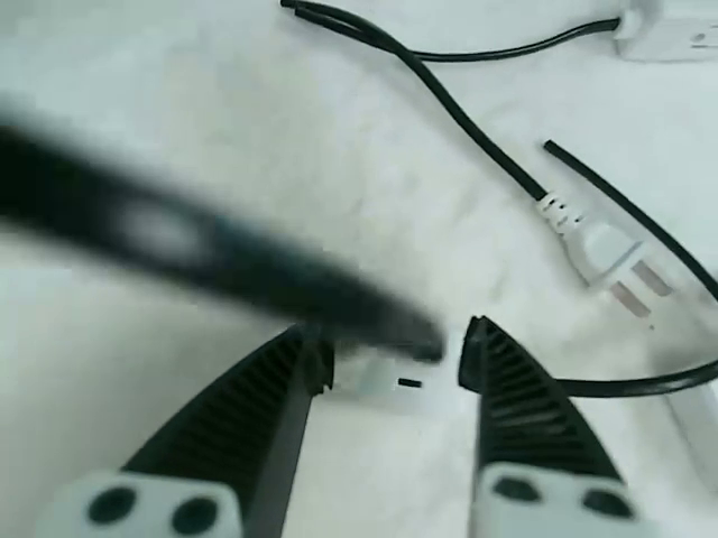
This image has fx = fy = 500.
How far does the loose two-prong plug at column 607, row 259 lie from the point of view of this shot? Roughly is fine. 7 inches
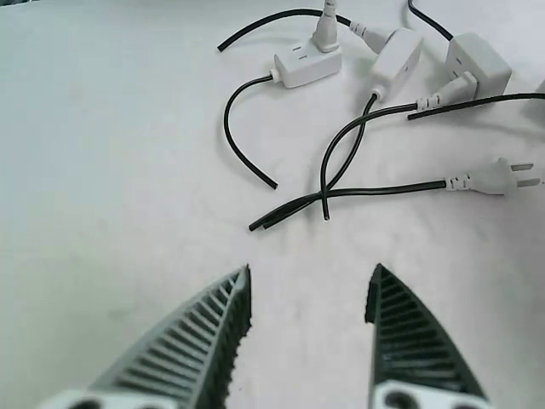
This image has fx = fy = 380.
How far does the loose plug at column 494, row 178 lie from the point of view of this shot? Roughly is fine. 9 inches
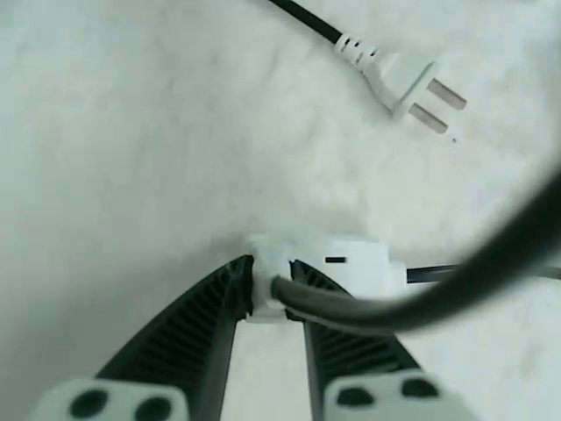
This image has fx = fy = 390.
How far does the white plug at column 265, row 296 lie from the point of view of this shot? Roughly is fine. 5 inches
